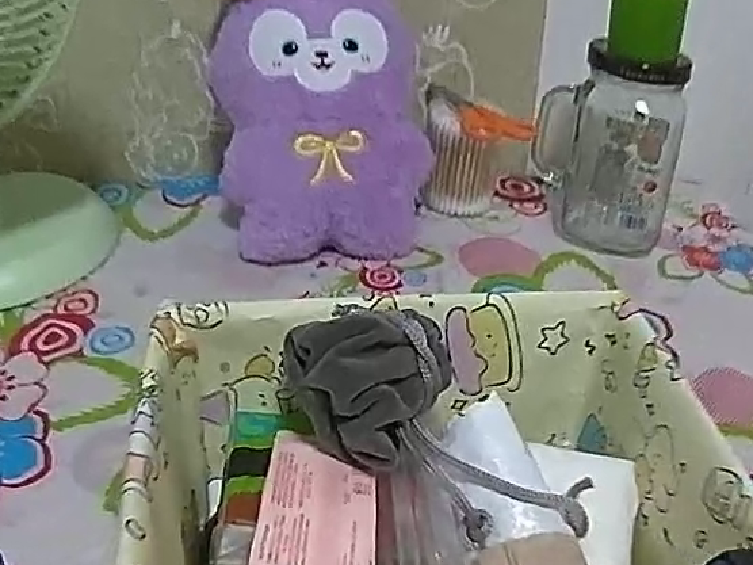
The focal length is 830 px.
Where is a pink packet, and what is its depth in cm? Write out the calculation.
Position in the image: (317, 520)
Edge pixels: (259, 506), (378, 530)
Span in the image = √((378 − 259)² + (530 − 506)²) = 121 px
Physical span ≈ 4.0 cm
Distance from the camera = focal length × physical span ÷ span in the image = 830 × 4.0 ÷ 121 = 27.4 cm
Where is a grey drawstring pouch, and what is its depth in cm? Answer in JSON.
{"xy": [358, 396], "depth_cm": 28.2}
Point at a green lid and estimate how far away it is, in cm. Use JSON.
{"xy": [648, 22], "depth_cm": 48.8}
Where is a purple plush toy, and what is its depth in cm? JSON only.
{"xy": [321, 113], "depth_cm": 51.4}
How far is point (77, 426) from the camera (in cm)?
40.2
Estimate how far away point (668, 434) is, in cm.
28.4
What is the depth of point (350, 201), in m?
0.524
